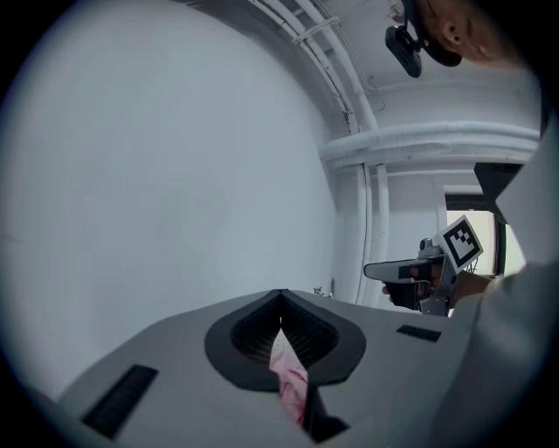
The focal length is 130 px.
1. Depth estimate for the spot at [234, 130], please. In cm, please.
About 50.7cm.
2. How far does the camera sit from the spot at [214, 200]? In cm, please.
About 46.5cm.
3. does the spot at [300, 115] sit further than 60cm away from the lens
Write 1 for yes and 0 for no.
1
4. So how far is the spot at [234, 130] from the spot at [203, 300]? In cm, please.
About 72.3cm.
